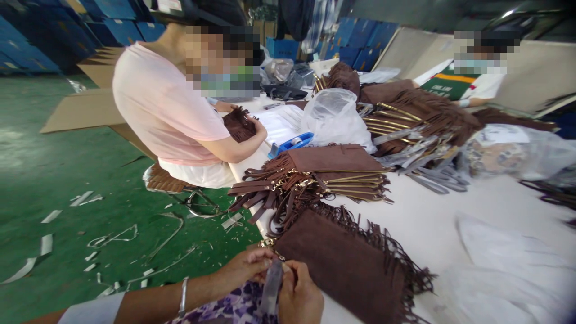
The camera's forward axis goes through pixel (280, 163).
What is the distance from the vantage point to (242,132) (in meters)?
0.625

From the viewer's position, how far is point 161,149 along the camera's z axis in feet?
1.518

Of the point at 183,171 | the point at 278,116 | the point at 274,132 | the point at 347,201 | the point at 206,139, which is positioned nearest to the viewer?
the point at 206,139

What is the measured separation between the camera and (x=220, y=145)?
40.5 cm

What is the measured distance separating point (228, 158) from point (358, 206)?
0.474 metres

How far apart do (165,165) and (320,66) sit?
165.3 centimetres

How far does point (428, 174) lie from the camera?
61.1cm

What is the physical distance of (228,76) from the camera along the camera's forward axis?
0.715 m

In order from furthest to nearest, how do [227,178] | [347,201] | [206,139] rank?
[227,178]
[347,201]
[206,139]

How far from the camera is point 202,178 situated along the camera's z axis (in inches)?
23.65

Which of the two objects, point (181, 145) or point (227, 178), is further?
point (227, 178)

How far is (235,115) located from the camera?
0.703 metres

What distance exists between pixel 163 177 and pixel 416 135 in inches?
42.63

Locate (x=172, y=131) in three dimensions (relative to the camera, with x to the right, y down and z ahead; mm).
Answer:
(-309, -123, 403)

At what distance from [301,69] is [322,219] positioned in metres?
1.662

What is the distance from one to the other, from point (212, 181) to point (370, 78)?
4.713 feet

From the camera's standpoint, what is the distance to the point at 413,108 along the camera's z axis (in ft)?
1.790

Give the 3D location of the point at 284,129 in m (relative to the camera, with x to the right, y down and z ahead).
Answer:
(0.023, -0.239, 0.747)

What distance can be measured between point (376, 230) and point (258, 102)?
1.094 metres

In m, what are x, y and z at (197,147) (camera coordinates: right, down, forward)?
(-0.295, -0.078, 0.505)

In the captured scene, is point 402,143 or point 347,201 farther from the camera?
point 402,143

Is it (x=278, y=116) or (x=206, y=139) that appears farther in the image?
(x=278, y=116)

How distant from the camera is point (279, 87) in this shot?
4.031ft
